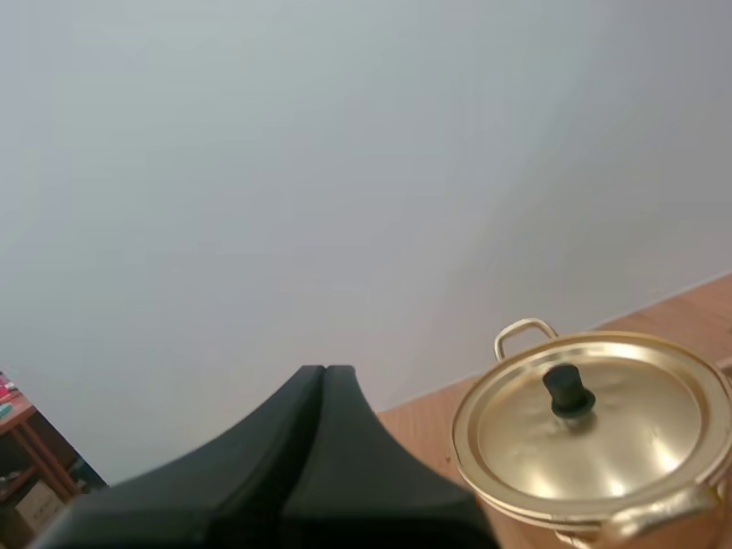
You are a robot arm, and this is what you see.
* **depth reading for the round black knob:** 28 cm
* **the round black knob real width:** 2 cm
